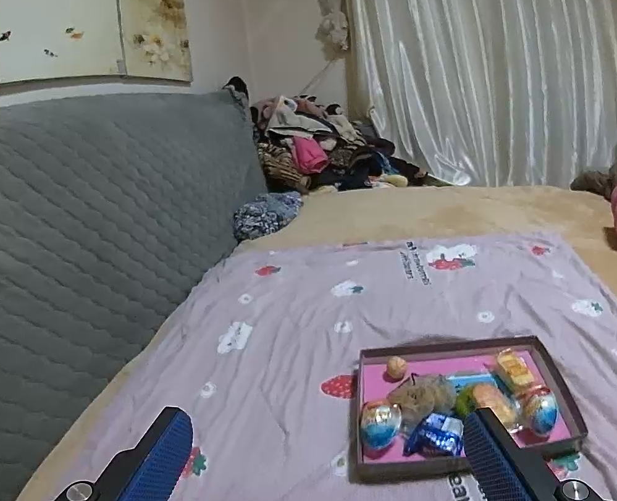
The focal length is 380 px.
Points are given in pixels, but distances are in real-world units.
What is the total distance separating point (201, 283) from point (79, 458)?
2.030ft

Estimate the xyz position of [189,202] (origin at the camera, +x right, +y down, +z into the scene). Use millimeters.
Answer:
(-372, -156, 1161)

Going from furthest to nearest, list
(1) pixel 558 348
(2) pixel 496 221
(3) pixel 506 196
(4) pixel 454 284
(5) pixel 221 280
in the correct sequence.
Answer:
1. (3) pixel 506 196
2. (2) pixel 496 221
3. (5) pixel 221 280
4. (4) pixel 454 284
5. (1) pixel 558 348

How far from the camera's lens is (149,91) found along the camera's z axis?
1380 millimetres

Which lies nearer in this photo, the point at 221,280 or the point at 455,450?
the point at 455,450

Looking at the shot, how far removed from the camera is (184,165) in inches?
46.28

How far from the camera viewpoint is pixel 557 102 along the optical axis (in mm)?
2336

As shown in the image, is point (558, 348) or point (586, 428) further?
point (558, 348)

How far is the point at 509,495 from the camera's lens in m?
0.068

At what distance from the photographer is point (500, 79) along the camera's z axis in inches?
92.30

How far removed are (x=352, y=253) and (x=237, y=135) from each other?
36.55 inches

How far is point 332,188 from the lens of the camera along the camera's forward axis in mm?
1968

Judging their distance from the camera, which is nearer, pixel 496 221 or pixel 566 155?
pixel 496 221

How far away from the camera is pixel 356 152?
80.52 inches

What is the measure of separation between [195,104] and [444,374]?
4.602 feet

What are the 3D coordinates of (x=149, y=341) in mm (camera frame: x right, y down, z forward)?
(-374, 202, 817)

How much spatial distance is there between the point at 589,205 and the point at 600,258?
62.3cm

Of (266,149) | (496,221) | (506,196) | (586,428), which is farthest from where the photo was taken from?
(266,149)

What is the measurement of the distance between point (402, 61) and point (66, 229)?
7.991 ft

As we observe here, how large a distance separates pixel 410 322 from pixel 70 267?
668 mm

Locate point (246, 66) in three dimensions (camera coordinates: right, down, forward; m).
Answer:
(-0.465, -1.364, 2.555)

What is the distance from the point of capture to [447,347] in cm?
58.2

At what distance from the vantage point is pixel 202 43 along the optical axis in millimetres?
1867
